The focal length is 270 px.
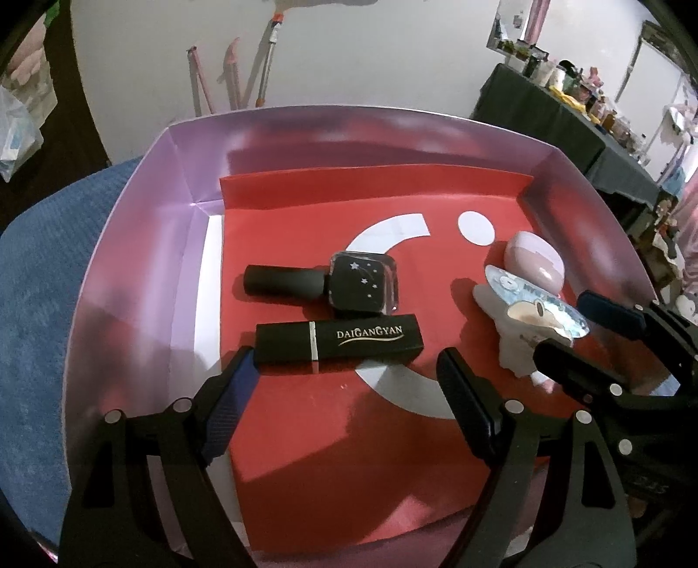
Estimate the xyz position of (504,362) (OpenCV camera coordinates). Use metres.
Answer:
(0.090, 0.048, 0.129)

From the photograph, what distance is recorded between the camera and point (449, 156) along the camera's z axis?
0.175 meters

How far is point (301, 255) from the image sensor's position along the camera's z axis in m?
0.158

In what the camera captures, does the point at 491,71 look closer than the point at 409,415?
No

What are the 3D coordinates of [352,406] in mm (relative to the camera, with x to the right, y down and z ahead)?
(3, 60, 117)

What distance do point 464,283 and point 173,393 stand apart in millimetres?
182

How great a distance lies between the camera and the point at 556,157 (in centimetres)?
17.1

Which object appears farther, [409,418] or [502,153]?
[502,153]

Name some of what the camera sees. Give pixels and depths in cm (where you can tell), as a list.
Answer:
- dark cluttered table (567, 131)
- black star-printed nail polish bottle (323, 286): 13.0 cm
- black DAIGANGYAN lipstick (338, 339): 11.5 cm
- open pink box (131, 262): 9.6 cm

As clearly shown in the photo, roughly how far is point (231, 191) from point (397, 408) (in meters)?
0.158

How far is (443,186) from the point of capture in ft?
0.626

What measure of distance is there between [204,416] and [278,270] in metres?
0.083

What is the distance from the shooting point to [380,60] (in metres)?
0.805

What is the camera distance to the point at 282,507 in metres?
0.086

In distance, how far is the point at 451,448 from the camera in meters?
0.107

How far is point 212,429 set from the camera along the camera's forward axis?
0.064 meters

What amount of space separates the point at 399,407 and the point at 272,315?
0.080 m

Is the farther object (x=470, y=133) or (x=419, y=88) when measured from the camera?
(x=419, y=88)
